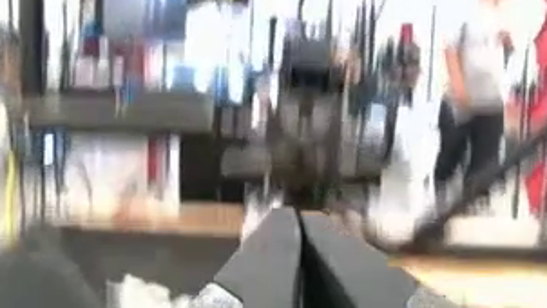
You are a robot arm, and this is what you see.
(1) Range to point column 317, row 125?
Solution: Approximately 60.6 cm
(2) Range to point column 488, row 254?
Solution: Approximately 75.6 cm
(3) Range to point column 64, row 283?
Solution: Approximately 39.0 cm
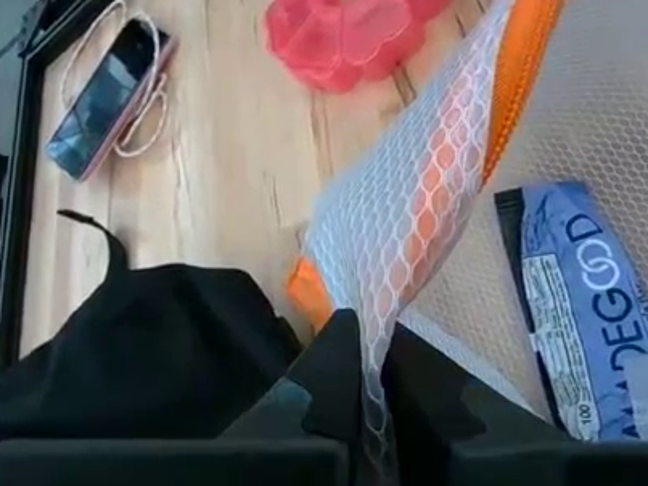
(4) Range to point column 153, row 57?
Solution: Approximately 44.3 cm
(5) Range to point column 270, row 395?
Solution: Approximately 7.0 cm
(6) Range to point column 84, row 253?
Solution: Approximately 45.7 cm
